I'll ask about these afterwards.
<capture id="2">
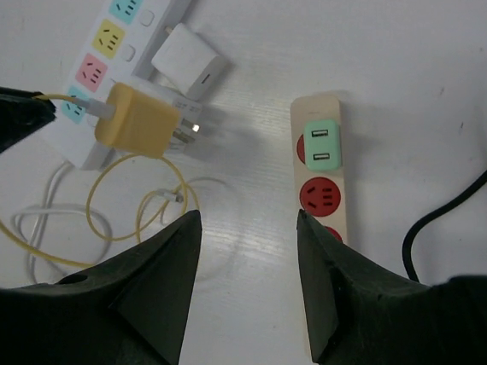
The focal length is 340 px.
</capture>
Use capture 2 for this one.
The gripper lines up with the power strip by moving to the left.
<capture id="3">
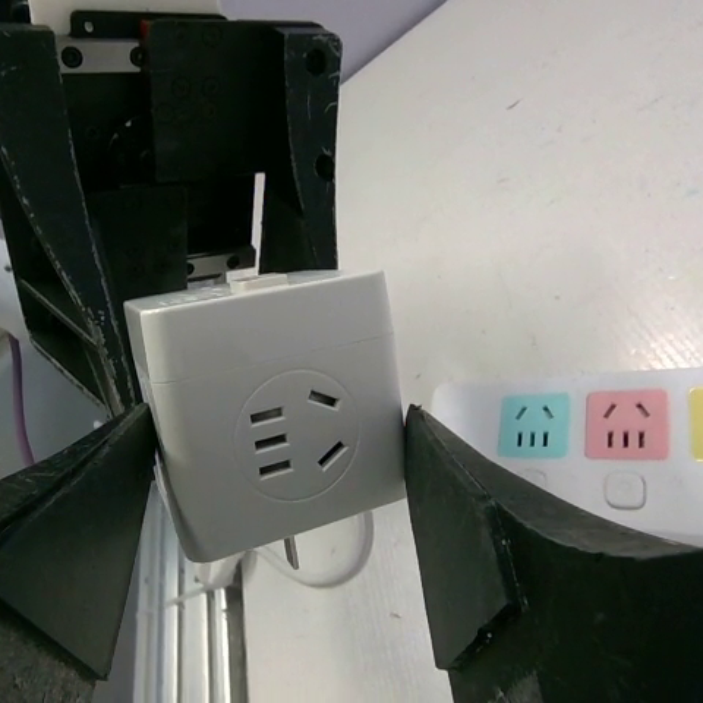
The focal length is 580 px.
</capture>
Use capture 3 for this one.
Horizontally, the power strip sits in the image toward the right.
